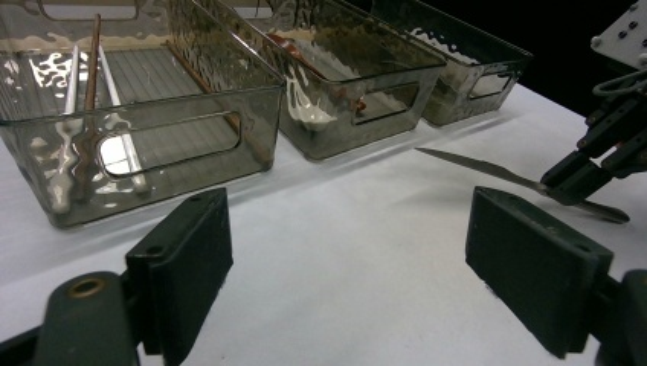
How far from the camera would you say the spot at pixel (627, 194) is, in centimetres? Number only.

35.7

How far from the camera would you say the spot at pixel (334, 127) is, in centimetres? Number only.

27.2

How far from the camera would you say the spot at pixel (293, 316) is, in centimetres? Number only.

18.5

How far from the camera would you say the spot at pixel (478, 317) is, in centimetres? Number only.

20.8

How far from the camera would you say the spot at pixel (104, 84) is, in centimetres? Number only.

31.3

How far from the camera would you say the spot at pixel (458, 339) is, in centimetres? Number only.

19.4

